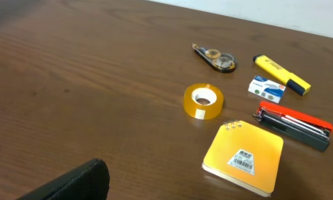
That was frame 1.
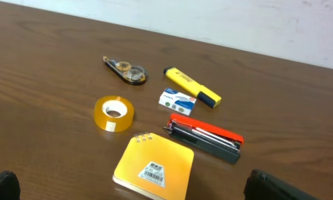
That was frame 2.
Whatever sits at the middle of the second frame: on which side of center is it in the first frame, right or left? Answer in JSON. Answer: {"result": "right"}
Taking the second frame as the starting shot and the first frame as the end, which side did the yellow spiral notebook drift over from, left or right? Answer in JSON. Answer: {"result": "left"}
